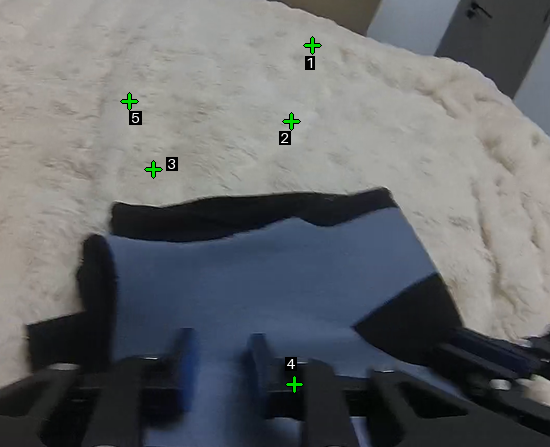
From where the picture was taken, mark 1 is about 56.7 cm away.
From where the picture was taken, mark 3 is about 23.6 cm away.
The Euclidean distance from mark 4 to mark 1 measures 57.3 cm.
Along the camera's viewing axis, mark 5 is 28.8 cm out.
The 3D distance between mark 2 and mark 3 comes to 16.9 cm.
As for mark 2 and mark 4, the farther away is mark 2.
